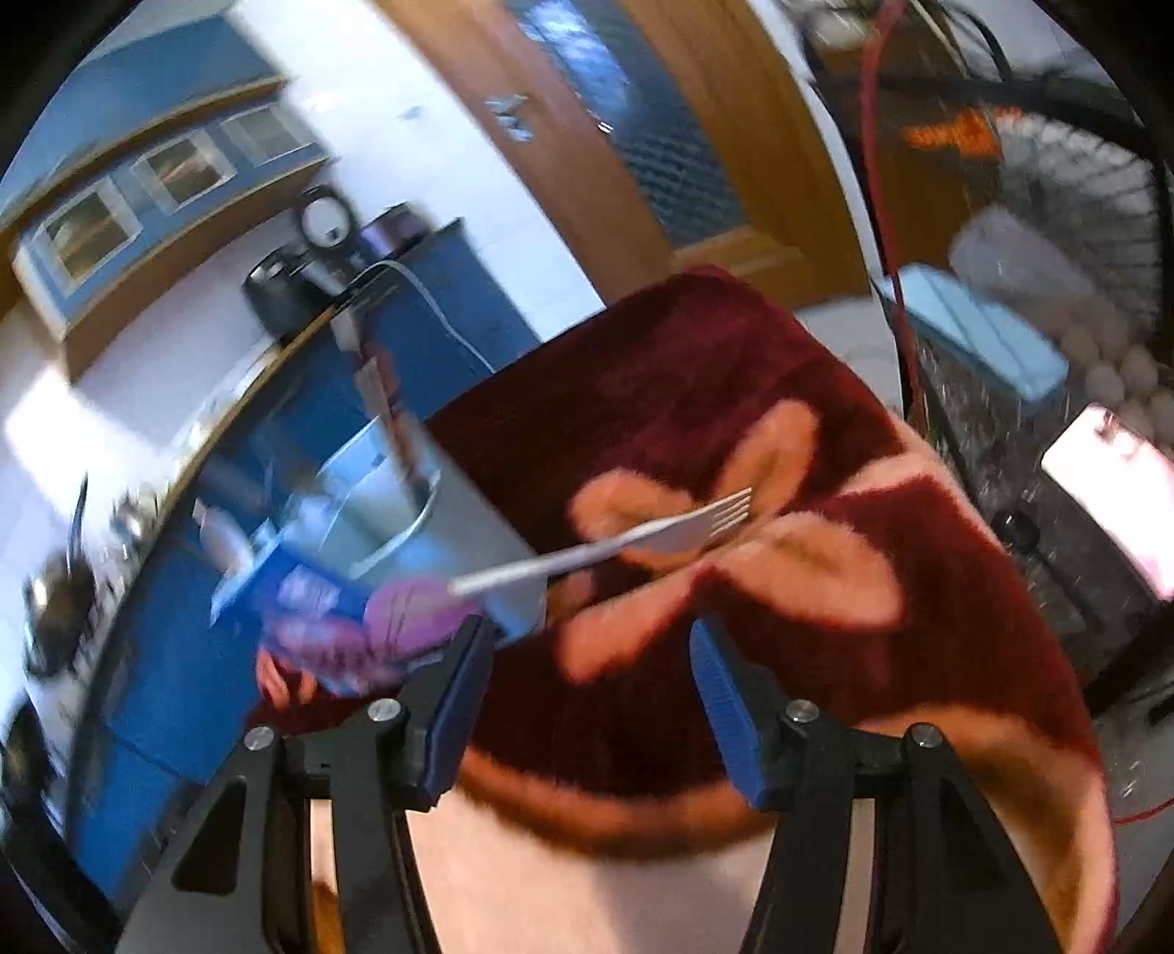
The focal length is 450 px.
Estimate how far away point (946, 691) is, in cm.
9.7
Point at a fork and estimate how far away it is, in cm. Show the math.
Pixel: (670, 534)
Edge pixels: (462, 597), (749, 509)
Span in the image = √((749 − 462)² + (597 − 509)²) = 300 px
True span ≈ 14.1 cm
Depth = focal length × true span ÷ span in the image = 450 × 14.1 ÷ 300 = 21.1 cm
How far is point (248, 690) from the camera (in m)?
0.59
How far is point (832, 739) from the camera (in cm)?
6.4
